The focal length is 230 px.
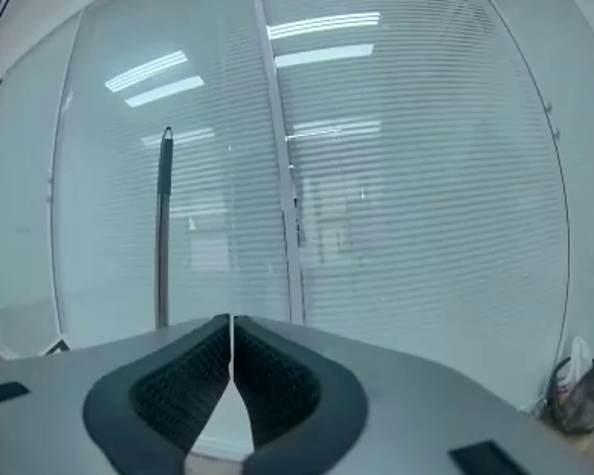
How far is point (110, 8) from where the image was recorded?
585 mm

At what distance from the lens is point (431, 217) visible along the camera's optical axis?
0.681 meters

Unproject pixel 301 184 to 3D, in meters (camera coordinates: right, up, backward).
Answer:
(0.017, 0.157, -0.682)

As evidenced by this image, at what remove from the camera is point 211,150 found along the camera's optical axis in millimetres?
670

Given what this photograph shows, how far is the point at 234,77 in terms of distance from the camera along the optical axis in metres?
0.658

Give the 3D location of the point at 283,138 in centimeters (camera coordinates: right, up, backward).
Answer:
(-3.3, 30.4, -67.4)

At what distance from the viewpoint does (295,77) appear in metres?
0.661

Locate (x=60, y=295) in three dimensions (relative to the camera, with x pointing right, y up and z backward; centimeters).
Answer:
(-96.3, -30.0, -65.2)

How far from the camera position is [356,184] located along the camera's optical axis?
2.233 feet

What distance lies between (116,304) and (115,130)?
680 mm

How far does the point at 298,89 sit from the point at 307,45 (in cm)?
19.0

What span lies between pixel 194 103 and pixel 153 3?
69.7cm

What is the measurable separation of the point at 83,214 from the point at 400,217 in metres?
1.118

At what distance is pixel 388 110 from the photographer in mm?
666

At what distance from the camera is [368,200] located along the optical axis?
68.2cm

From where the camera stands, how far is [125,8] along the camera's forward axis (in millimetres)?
594

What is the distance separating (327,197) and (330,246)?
14.1 centimetres

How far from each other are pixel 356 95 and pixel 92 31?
4.489 ft
